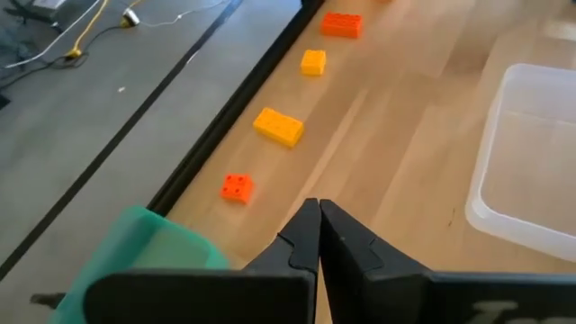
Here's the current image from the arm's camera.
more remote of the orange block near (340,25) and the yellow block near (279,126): The orange block
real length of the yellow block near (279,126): 69 millimetres
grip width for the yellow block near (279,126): 36 millimetres
